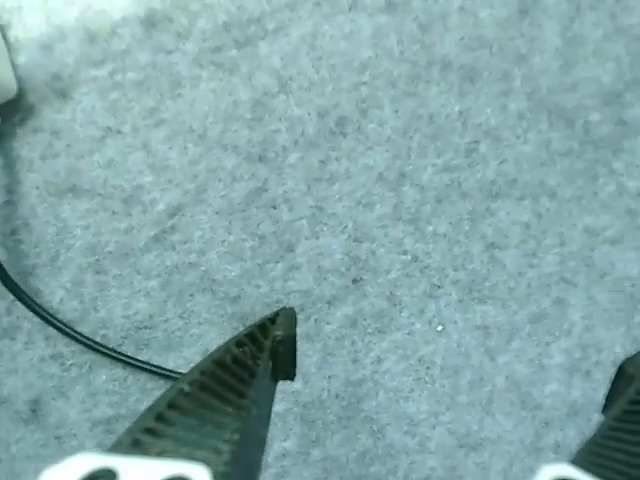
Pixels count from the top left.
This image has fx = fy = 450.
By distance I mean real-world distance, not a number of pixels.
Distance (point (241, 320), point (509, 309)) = 3.7 in
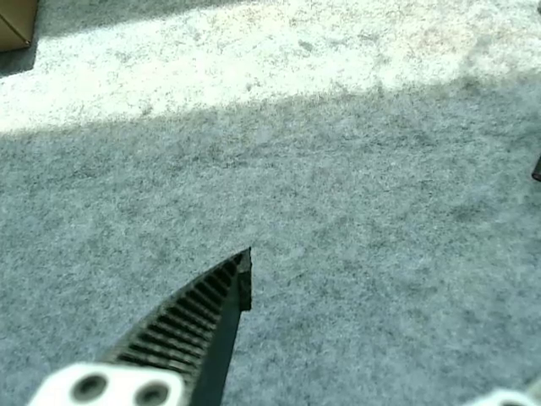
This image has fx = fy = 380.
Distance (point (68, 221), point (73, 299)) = 1.6 in
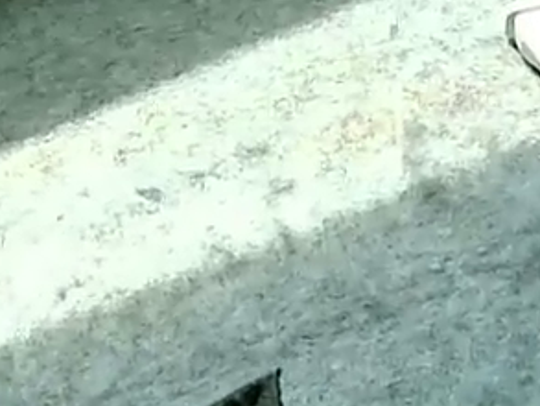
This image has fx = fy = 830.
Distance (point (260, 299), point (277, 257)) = 0.6 in
